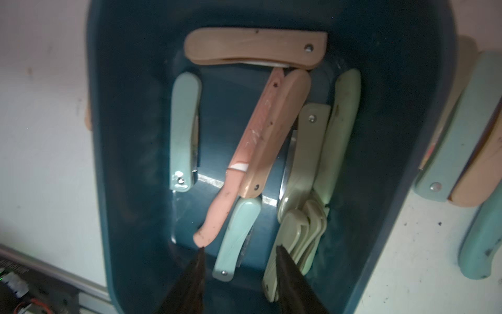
<question>On which side, left or right, of the fingers is the storage box at (122, 136)?</question>
<answer>For the storage box at (122, 136), it's left.</answer>
<question>Would the storage box at (122, 136) remain out ahead of the end effector after it moves 3.8 centimetres forward?</question>
<answer>Yes</answer>
